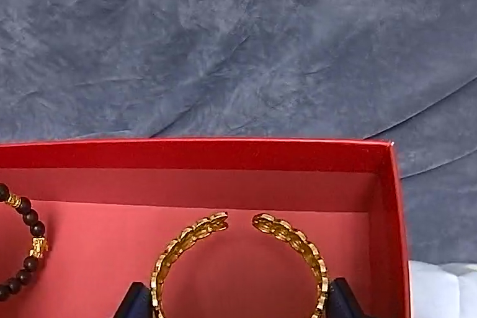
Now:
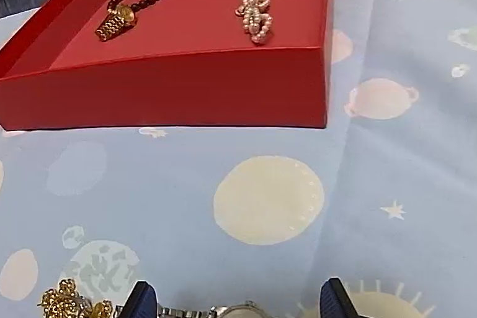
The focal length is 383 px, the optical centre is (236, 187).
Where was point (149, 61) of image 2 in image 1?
out of view
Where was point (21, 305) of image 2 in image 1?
out of view
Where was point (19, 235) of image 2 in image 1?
out of view
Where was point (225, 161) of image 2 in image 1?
out of view
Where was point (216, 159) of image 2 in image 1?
out of view
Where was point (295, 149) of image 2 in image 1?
out of view
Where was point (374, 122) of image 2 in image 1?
out of view
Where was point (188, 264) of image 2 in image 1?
out of view
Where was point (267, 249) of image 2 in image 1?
out of view
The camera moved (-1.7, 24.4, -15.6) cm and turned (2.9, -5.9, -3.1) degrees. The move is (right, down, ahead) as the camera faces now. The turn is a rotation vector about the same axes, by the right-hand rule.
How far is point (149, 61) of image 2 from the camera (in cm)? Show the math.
Match in image 1: out of view, so can't triangulate
Depth ≈ 17.6 cm
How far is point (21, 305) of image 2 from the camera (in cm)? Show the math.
Match in image 1: out of view, so can't triangulate
Depth ≈ 16.6 cm
